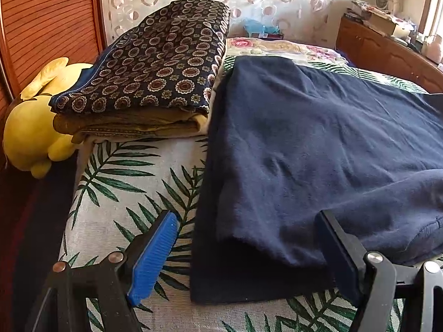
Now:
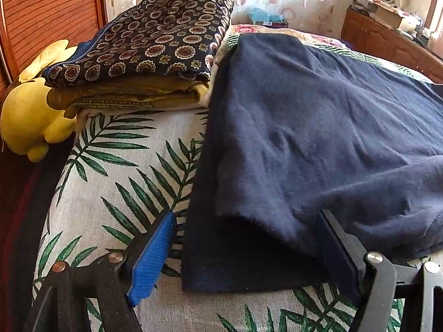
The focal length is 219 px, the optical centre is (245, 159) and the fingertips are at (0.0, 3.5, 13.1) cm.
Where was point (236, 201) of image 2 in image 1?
[233, 225]
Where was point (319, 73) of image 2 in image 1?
[312, 95]
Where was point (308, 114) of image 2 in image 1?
[300, 139]
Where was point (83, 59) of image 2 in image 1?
[87, 87]
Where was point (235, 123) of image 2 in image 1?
[232, 152]
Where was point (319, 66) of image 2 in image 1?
[311, 87]
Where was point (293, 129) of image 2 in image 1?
[285, 155]
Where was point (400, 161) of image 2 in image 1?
[387, 179]
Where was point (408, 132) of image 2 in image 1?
[397, 148]
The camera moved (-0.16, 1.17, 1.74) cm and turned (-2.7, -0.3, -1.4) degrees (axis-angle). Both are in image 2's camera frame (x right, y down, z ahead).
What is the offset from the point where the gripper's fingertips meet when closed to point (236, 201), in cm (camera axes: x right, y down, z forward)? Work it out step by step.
Match in image 1: (233, 225)
Lens distortion: too large to triangulate
Depth ≈ 10.3 cm
Right of the camera = (x - centre x) · depth / focal length = (236 - 245) · 10.3 / 219 = -0.4 cm
Down from the camera = (y - centre y) · depth / focal length = (201 - 159) · 10.3 / 219 = 2.0 cm
From the fingertips = (right, down, depth) - fingertips = (-0.4, 2.0, 10.3) - (0.0, 3.5, 13.1) = (-0.4, -1.5, -2.8) cm
Between the fingers? no
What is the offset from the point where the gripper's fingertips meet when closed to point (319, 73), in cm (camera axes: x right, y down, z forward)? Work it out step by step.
Match in image 1: (312, 95)
Lens distortion: too large to triangulate
Depth ≈ 22.7 cm
Right of the camera ≈ 8.6 cm
Down from the camera ≈ -9.9 cm
From the fingertips = (right, down, depth) - fingertips = (8.6, -9.9, 22.7) - (0.0, 3.5, 13.1) = (8.6, -13.4, 9.6) cm
Between the fingers? no
